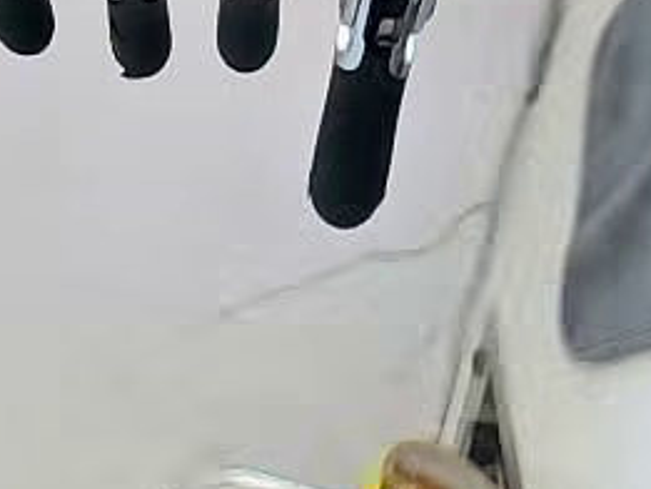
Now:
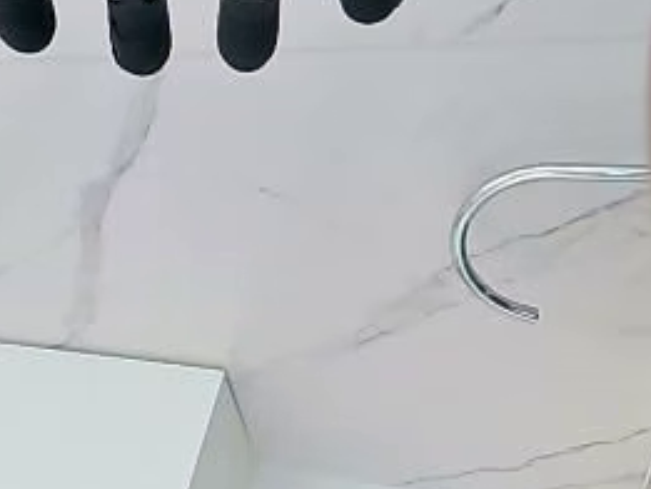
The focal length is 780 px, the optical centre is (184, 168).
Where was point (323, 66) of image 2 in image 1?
[63, 328]
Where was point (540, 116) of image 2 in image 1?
[250, 420]
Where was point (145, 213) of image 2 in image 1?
out of view
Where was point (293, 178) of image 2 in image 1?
[18, 435]
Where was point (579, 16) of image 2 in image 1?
[287, 335]
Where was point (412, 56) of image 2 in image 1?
[145, 337]
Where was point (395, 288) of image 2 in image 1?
out of view
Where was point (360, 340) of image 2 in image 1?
out of view
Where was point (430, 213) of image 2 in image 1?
out of view
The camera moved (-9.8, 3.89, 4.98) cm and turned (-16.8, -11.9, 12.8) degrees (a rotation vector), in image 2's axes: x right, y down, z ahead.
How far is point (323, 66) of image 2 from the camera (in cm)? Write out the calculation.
Same point in image 1: (63, 328)
Lens distortion: small
Corrected for the turn = (63, 328) rotated by (16.8, 11.9, -12.8) degrees = (239, 102)
Disparity in x = 239 - 323 = -84 px
Pixels from centre = 239 - 184 = 55 px
Depth = (focal length × move right - pixels from centre × move ahead) / disparity = (780 × (-9.8) - 55 × 4.98) / (-84) = (-7644 - 273.9) / (-84) = -7917.9 / (-84) = 94.3 cm
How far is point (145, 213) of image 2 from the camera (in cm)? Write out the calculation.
Same point in image 1: out of view, so can't triangulate
Depth ≈ 126.1 cm
